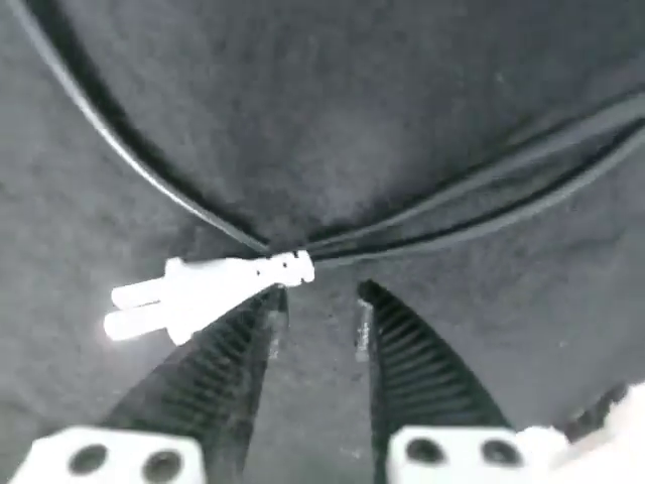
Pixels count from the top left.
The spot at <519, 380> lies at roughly 19.2 cm from the camera.
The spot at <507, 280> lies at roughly 15.1 cm from the camera.
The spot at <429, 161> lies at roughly 11.9 cm from the camera.
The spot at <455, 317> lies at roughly 16.0 cm from the camera.
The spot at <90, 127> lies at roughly 10.1 cm from the camera.
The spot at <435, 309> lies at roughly 15.6 cm from the camera.
